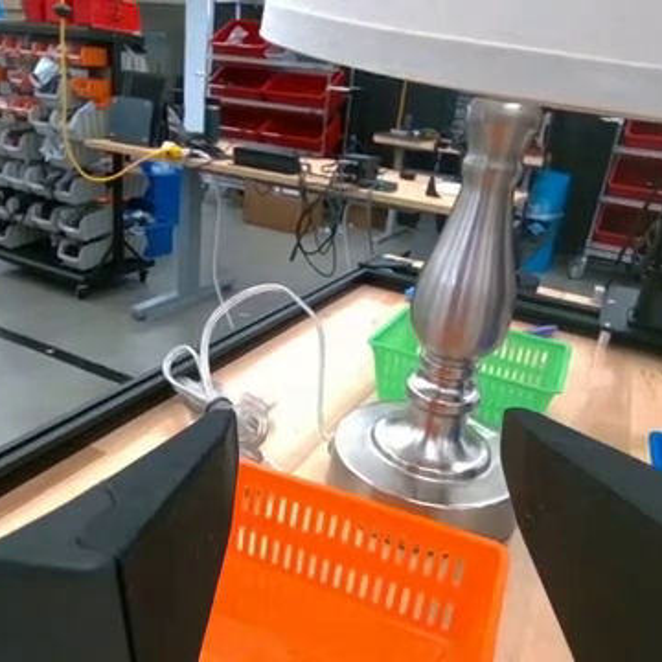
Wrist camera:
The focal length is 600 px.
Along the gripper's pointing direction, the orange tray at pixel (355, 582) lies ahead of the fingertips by 0.141 m.
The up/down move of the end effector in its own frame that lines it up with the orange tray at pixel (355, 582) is 0.161 m down.
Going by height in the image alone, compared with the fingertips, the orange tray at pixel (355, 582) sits lower.
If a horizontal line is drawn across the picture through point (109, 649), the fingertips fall above it.
